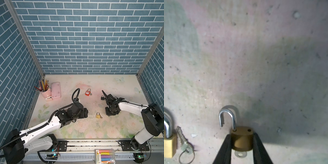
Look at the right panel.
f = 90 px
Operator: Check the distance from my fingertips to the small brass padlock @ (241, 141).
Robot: 9 mm
